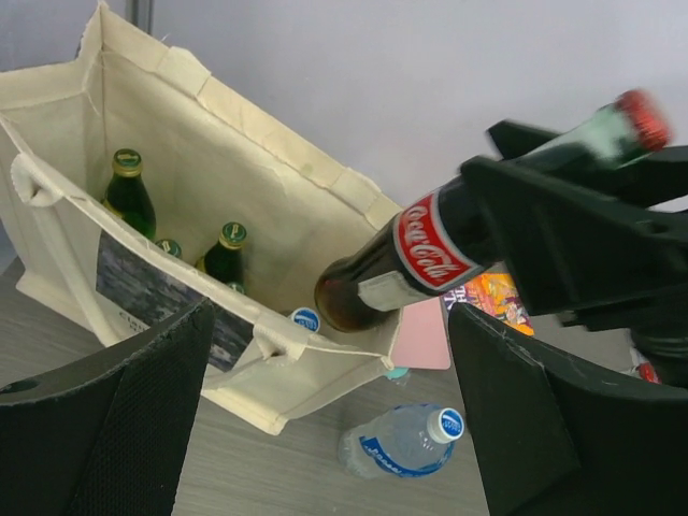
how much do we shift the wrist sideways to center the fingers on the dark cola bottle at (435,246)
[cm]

Estimate: 5.3 cm to the right.

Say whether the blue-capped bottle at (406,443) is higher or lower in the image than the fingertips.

In the image, the blue-capped bottle at (406,443) appears lower than the fingertips.

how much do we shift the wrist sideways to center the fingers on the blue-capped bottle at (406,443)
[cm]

Estimate: 6.7 cm to the right.

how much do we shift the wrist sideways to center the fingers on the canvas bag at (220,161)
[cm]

Estimate: 11.5 cm to the left.

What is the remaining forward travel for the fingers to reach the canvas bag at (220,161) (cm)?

The canvas bag at (220,161): 25.4 cm.

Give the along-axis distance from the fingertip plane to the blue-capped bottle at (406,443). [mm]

The blue-capped bottle at (406,443): 48 mm.

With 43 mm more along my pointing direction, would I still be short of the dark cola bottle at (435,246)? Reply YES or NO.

YES

